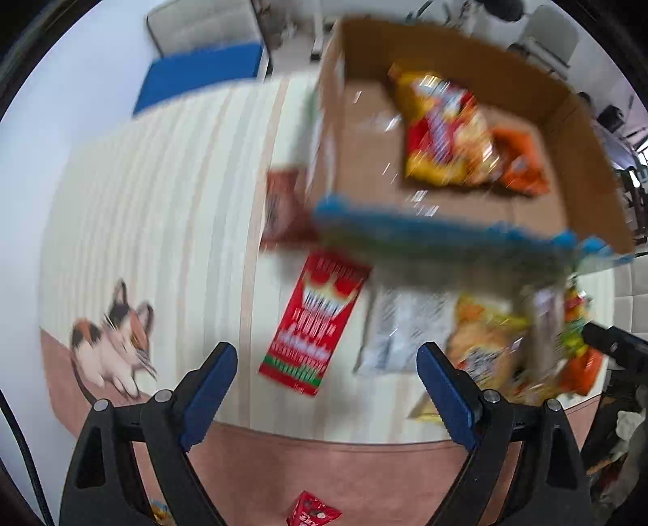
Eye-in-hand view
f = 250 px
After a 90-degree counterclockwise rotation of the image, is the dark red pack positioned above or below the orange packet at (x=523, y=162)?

below

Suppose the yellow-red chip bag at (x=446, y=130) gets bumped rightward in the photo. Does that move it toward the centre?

no

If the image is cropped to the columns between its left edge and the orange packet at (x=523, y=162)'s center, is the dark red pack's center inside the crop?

yes

